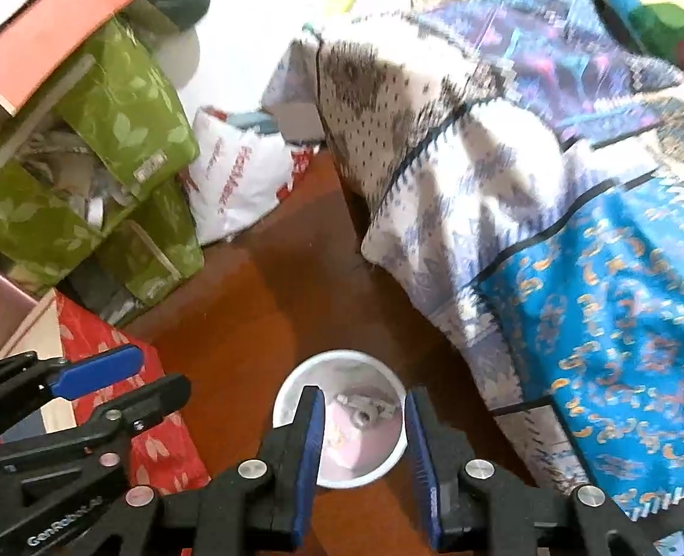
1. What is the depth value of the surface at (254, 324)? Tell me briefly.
About 0.756 m.
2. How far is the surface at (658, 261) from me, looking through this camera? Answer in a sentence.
Its depth is about 0.186 m.
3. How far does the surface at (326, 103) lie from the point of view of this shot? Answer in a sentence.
The depth is 0.413 m.
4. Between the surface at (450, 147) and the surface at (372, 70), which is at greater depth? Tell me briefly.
The surface at (372, 70).
